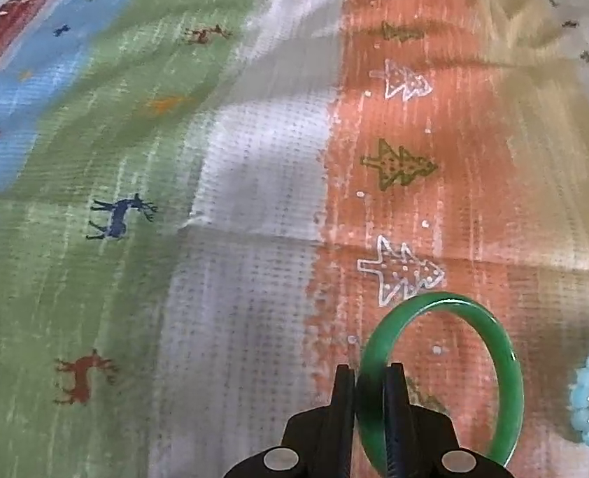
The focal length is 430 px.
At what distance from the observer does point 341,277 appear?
19.9 cm

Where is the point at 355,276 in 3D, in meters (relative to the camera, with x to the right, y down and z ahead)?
(0.029, 0.017, 0.199)

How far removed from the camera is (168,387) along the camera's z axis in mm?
168

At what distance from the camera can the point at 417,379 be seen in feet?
0.578

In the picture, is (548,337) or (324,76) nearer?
(548,337)

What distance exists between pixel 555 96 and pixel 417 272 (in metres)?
0.209

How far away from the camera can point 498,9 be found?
336mm

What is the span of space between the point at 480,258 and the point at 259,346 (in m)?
0.120

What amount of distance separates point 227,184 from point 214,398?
0.349ft

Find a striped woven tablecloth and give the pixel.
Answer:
(94, 247)

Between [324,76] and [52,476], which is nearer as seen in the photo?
[52,476]

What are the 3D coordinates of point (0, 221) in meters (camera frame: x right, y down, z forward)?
(-0.170, -0.014, 0.205)

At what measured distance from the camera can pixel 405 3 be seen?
320 millimetres

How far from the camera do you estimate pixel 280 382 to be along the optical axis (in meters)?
0.172

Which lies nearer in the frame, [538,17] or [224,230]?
[224,230]

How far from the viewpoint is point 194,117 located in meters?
0.241

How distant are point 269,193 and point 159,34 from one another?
0.172 meters

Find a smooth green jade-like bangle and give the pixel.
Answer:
(441,372)

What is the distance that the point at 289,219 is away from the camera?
0.697 feet
